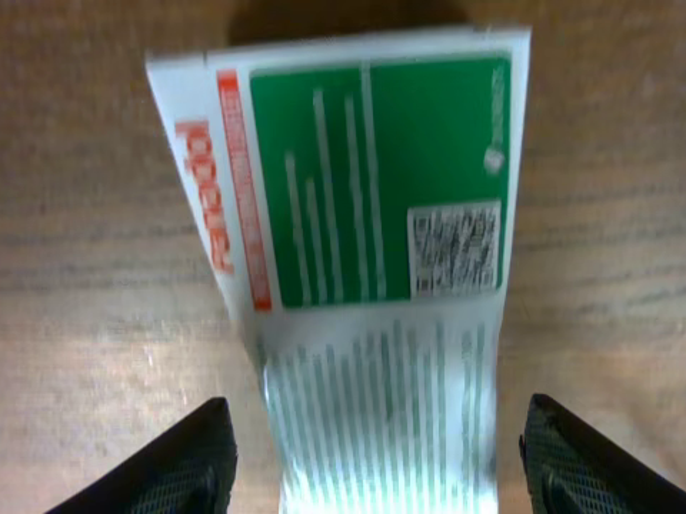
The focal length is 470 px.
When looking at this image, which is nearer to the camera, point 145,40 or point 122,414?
point 145,40

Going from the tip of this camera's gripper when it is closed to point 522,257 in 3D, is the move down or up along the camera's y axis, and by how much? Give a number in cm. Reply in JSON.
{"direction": "up", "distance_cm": 3.4}

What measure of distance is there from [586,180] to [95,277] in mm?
112

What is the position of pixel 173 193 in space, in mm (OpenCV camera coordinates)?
(-36, -14, 103)

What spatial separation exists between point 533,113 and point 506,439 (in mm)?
83

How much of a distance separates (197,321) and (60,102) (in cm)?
5.5

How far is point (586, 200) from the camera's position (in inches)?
3.57

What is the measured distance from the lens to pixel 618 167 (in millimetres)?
87

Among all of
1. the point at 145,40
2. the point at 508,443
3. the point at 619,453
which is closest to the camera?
the point at 619,453

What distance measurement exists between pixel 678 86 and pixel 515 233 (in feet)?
0.131

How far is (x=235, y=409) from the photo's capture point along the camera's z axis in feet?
0.412

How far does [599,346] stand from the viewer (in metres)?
0.104

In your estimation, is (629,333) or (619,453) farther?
(629,333)

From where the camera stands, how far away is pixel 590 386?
0.108 meters

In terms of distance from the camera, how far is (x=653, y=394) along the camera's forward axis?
0.352 feet

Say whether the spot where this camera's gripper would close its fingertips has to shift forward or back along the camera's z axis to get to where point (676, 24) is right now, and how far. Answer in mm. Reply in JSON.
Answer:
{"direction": "back", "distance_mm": 19}

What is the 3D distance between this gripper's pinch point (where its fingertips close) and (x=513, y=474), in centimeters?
5.5

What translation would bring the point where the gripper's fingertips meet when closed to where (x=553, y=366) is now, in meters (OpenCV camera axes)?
(0.043, -0.008, 0.013)

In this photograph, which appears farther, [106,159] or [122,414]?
[122,414]

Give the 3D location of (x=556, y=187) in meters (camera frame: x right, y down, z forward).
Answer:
(0.043, -0.014, 0.090)

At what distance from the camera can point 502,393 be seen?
0.369 ft

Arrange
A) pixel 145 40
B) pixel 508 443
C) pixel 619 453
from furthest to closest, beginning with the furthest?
pixel 508 443
pixel 145 40
pixel 619 453

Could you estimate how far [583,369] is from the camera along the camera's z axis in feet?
0.350

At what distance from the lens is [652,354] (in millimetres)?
103

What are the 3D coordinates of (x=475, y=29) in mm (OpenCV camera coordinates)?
(24, -41, 81)

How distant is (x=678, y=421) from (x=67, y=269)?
15.4 centimetres
